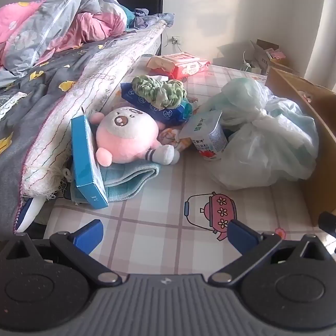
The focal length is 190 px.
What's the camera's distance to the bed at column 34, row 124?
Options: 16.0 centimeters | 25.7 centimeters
25.7 centimeters

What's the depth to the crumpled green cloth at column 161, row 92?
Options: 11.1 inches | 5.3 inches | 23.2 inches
11.1 inches

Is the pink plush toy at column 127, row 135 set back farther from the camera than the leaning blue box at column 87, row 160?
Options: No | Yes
Yes

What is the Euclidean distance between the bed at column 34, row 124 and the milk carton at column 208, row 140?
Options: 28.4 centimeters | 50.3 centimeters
28.4 centimeters

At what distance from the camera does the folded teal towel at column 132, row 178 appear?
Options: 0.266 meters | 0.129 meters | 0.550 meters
0.266 meters

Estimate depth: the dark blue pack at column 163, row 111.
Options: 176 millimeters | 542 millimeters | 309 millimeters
309 millimeters

